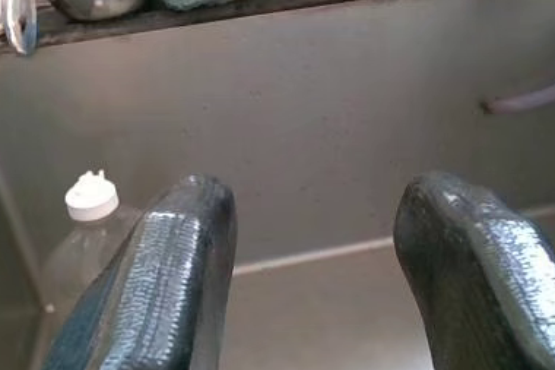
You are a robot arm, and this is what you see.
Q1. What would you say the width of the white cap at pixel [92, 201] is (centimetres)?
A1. 2.9 cm

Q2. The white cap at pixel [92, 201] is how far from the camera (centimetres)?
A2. 33.2 cm

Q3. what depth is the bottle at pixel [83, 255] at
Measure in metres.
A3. 0.337 m

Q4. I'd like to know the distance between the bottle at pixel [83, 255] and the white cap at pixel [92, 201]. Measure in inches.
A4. 1.3 in

